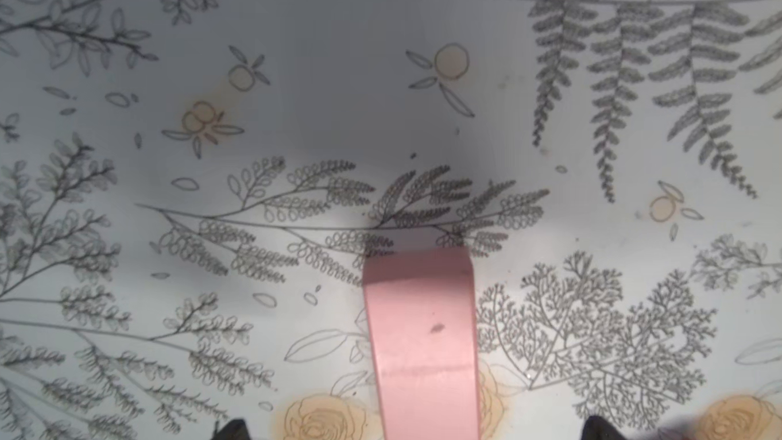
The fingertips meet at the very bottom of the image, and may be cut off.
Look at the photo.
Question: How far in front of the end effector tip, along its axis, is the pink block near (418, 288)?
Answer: For the fingertips to be even with the pink block near (418, 288), the arm must advance 1.8 cm.

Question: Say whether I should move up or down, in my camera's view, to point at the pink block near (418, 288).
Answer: In the gripper's camera frame, the direction toward the pink block near (418, 288) is up.

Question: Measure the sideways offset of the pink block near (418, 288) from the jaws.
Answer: Laterally, the pink block near (418, 288) lies away from the gripper tips by 0.2 cm right.

